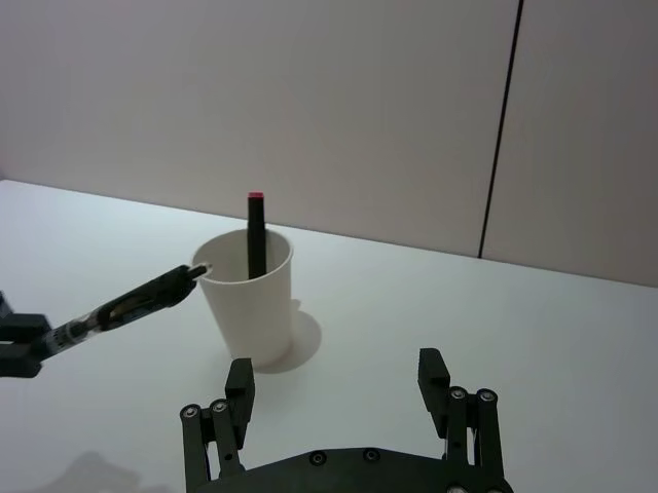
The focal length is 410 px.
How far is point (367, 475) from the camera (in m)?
0.110
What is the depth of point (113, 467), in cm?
31.7
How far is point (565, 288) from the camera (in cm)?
42.8
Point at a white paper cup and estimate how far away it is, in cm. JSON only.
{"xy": [250, 308], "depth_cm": 32.5}
